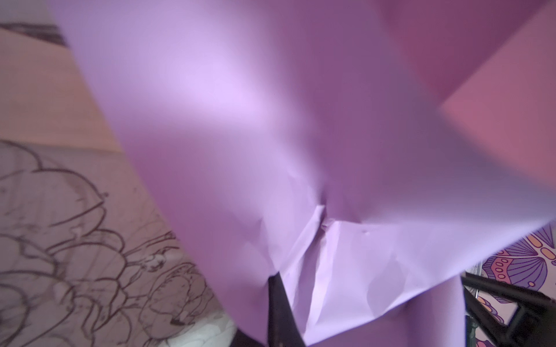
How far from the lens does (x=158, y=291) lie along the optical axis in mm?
78

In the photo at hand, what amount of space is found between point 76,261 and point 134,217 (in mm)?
20

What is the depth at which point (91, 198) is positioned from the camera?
6.2 cm

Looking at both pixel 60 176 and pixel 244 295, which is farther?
pixel 244 295

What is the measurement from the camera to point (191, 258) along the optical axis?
3.24 inches

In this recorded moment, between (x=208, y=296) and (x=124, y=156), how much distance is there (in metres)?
0.067

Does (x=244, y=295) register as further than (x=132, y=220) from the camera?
Yes

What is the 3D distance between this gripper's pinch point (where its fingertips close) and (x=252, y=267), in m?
0.009

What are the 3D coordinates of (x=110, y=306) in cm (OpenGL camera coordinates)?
(-5.6, -4.6, -7.0)

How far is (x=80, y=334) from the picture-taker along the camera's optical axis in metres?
0.066

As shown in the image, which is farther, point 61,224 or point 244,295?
point 244,295

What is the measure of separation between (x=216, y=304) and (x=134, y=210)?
0.058 metres

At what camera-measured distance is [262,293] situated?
0.075 meters

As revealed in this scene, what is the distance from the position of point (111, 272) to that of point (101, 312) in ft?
0.047

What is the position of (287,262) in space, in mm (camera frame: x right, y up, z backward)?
(10, -45, -102)

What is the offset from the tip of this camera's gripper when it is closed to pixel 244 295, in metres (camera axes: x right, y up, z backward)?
(-0.010, -0.007, -0.002)

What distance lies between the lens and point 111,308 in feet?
0.230

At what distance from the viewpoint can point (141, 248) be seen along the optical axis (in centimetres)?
7.2

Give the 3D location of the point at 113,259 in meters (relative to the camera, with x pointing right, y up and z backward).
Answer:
(-0.053, -0.029, -0.068)

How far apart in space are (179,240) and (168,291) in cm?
2.0

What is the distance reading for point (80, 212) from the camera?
61 millimetres

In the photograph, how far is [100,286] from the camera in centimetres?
6.7

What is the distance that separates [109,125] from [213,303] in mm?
82
